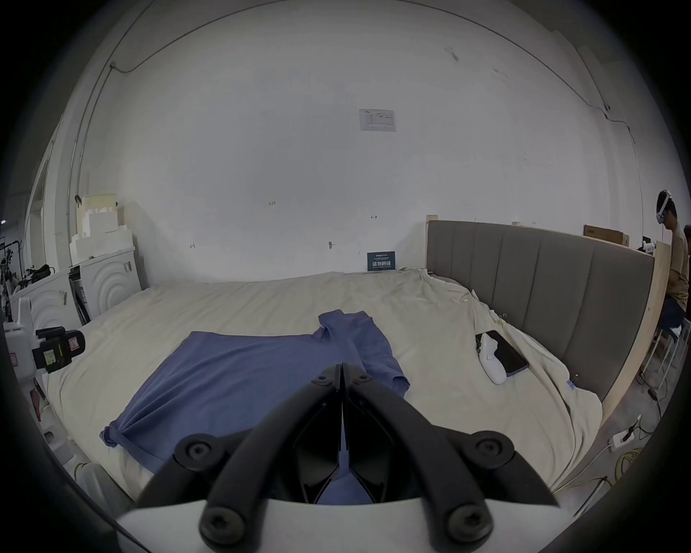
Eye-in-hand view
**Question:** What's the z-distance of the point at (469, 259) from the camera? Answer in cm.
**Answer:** 69.8

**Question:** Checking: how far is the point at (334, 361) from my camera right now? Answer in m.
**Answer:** 0.444

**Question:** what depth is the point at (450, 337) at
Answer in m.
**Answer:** 0.480

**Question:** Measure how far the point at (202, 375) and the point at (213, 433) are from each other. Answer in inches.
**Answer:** 6.8

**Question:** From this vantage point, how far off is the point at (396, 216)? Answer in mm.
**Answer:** 1180

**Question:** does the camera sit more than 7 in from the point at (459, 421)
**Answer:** yes

